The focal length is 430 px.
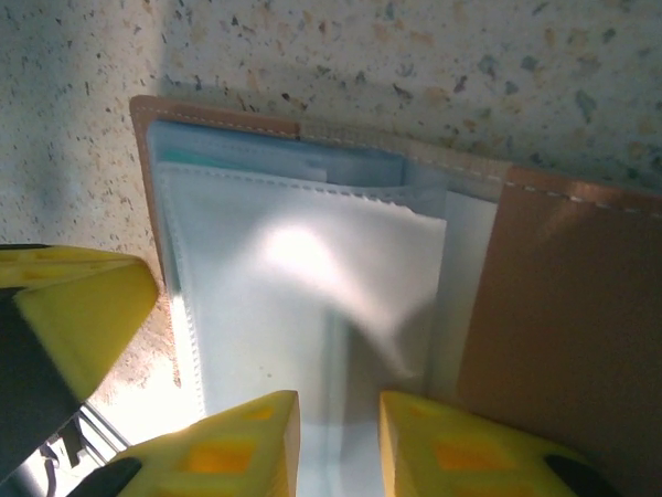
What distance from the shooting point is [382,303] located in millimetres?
81

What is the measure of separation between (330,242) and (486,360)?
35 mm

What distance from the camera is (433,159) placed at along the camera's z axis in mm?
73

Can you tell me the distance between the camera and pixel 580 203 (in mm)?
59

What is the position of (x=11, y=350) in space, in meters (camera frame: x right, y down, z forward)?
(-0.078, 0.025, 0.104)

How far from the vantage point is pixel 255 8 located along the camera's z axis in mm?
89

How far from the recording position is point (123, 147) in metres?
0.14

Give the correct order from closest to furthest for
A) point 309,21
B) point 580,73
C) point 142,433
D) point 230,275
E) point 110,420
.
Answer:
point 580,73, point 309,21, point 230,275, point 142,433, point 110,420

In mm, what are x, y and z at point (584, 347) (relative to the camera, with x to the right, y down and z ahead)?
(37, 14, 62)

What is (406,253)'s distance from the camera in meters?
0.07

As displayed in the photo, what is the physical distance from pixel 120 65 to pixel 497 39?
0.11 metres

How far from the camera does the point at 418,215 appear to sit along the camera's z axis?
7.3 cm

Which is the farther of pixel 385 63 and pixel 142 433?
pixel 142 433

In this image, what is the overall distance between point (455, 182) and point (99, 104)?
12.3 centimetres

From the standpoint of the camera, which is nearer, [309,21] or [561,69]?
[561,69]

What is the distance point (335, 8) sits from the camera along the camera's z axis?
0.08 m

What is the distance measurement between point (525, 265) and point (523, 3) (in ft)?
0.12

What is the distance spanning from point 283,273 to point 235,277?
16mm

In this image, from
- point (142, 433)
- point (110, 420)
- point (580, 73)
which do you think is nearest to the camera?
point (580, 73)

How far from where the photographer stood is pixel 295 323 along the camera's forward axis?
0.314ft

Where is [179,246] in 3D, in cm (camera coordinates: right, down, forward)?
(-3.9, 0.0, 11.2)

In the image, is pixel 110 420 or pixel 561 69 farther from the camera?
pixel 110 420
